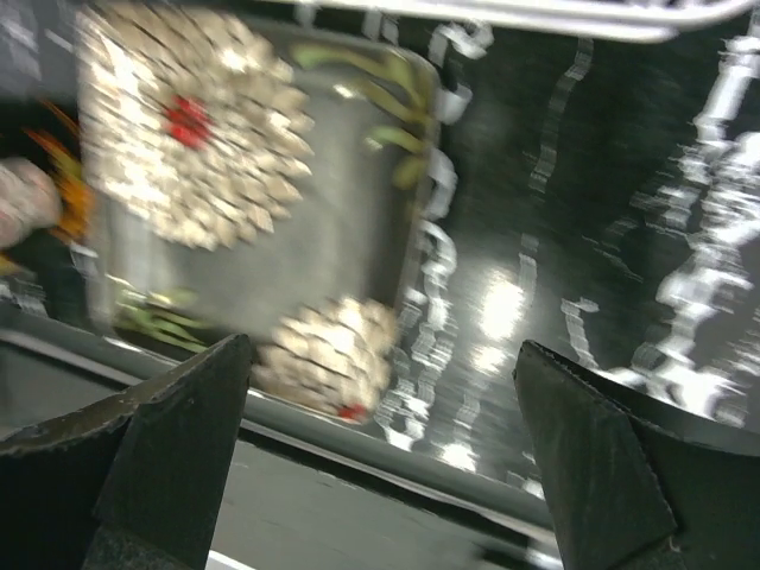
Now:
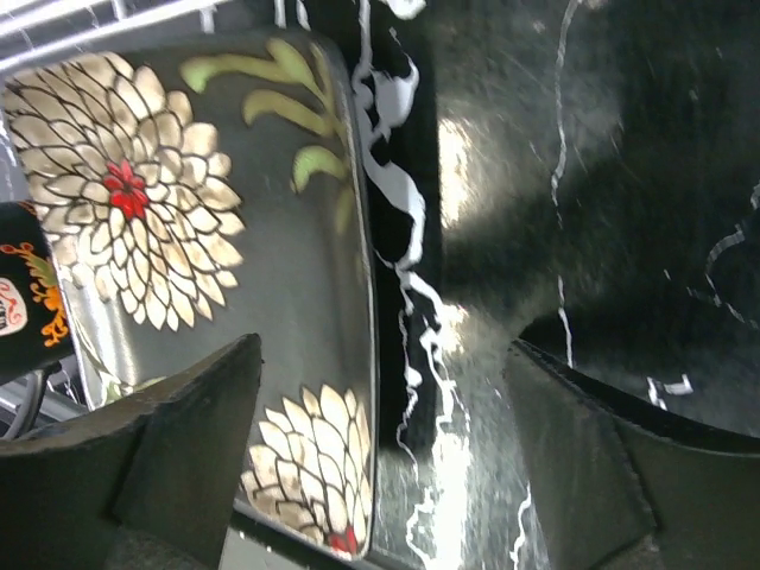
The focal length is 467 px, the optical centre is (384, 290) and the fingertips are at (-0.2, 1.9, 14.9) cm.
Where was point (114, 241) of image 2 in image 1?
[160, 165]
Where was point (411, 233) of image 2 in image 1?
[440, 196]
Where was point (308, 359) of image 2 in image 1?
[336, 277]
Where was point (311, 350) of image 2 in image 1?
[342, 270]
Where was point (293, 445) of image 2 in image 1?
[310, 346]
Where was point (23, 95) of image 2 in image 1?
[112, 23]
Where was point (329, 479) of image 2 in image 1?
[343, 370]
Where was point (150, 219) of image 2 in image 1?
[208, 152]
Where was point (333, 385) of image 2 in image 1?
[357, 297]
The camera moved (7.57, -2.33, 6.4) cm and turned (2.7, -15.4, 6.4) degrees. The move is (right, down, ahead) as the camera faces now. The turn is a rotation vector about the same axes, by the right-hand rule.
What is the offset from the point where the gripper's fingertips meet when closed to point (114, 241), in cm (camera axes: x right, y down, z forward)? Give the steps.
In image 1: (160, 165)
Lens distortion: small
With the camera's turn undone = (160, 165) rotated by (-2.7, 15.4, -6.4) degrees = (291, 215)
Disparity in x = 291 - 114 = 177 px
Pixels from centre = 291 - 384 = -93 px
Depth = (focal length × move right - pixels from centre × move ahead) / disparity = (467 × 7.57 - (-93) × 6.4) / 177 = (3535.19 - (-595.2)) / 177 = 4130.39 / 177 = 23.3 cm
Right of the camera ≈ -13.6 cm
Down from the camera ≈ -2.5 cm
Offset = (right, down, depth) - fingertips = (-13.6, -2.5, 23.3) - (-0.2, 1.9, 14.9) = (-13.4, -4.4, 8.4) cm
If I closed now, would that point be between the fingertips? no
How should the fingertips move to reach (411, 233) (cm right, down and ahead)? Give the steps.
In image 1: (440, 196)
Lens distortion: small
With the camera's turn undone = (440, 196) rotated by (-2.7, 15.4, -6.4) degrees = (563, 200)
Disparity in x = 563 - 411 = 152 px
Pixels from centre = 563 - 384 = 179 px
Depth = (focal length × move right - pixels from centre × move ahead) / disparity = (467 × 7.57 - 179 × 6.4) / 152 = (3535.19 - 1145.6) / 152 = 2389.59 / 152 = 15.7 cm
Right of the camera = (x - centre x) × depth / focal length = (411 - 384) × 15.7 / 467 = 0.9 cm
Down from the camera = (y - centre y) × depth / focal length = (233 - 290) × 15.7 / 467 = -1.9 cm
Offset = (right, down, depth) - fingertips = (0.9, -1.9, 15.7) - (-0.2, 1.9, 14.9) = (1.1, -3.8, 0.8) cm
If I closed now, would that point be between the fingertips? no
